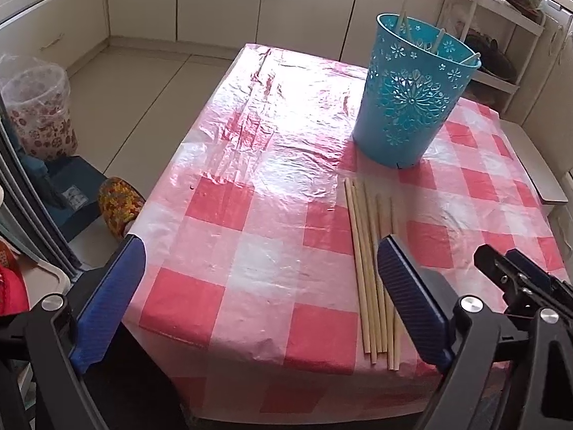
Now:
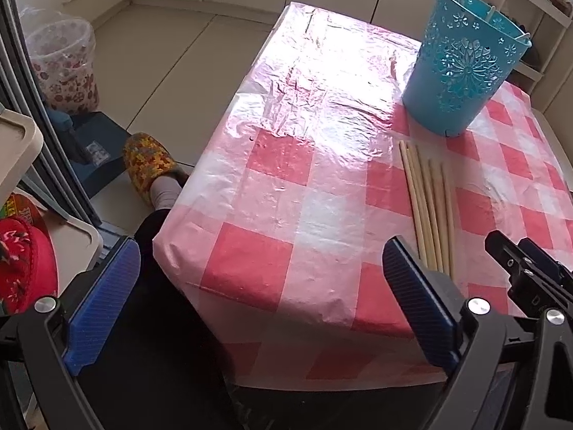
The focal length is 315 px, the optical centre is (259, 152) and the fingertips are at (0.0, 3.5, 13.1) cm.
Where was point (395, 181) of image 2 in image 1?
[337, 221]
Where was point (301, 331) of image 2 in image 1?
[238, 367]
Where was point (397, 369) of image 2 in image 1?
[355, 404]
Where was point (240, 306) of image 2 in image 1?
[176, 344]
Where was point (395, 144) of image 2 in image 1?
[340, 183]
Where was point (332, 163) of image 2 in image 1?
[271, 207]
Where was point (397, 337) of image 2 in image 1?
[333, 374]
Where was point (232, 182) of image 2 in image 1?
[171, 230]
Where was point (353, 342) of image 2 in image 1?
[293, 378]
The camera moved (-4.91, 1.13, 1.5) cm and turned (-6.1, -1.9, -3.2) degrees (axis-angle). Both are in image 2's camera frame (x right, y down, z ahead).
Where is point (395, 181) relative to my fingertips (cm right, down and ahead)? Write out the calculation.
Match in image 1: (337, 221)
Lens distortion: too large to triangulate
Depth by eye ≈ 28.6 cm
Right of the camera ≈ 13.3 cm
Down from the camera ≈ 2.9 cm
From the fingertips = (right, down, depth) - fingertips = (13.3, 2.9, 28.6) - (0.0, 3.5, 13.1) = (13.3, -0.6, 15.5) cm
If I closed now, would that point be between the fingertips? no
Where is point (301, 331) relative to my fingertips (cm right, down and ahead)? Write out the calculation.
Match in image 1: (238, 367)
Lens distortion: too large to triangulate
Depth by eye ≈ 20.0 cm
Right of the camera ≈ 3.1 cm
Down from the camera ≈ 12.9 cm
From the fingertips = (right, down, depth) - fingertips = (3.1, 12.9, 20.0) - (0.0, 3.5, 13.1) = (3.1, 9.4, 6.9) cm
If I closed now, would that point be between the fingertips? no
